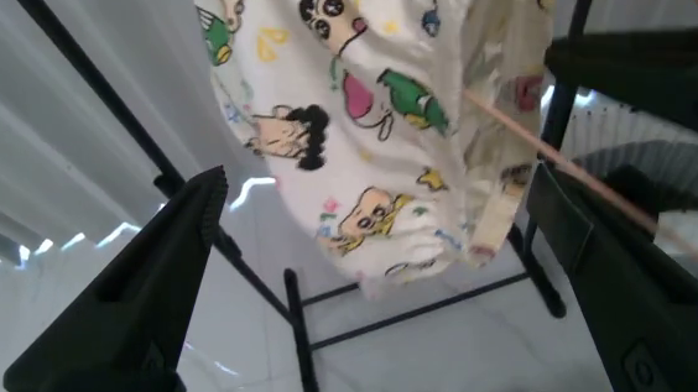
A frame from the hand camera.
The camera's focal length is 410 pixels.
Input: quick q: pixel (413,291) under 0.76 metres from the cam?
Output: No
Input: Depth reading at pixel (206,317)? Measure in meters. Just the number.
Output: 1.31
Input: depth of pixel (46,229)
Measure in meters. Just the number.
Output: 1.50
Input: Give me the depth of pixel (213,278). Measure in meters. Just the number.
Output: 1.38
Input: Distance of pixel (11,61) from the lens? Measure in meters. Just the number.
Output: 1.02
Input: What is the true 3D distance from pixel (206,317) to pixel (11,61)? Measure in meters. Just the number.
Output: 0.90
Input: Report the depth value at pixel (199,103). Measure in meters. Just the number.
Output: 1.24
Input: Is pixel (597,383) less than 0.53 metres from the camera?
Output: No
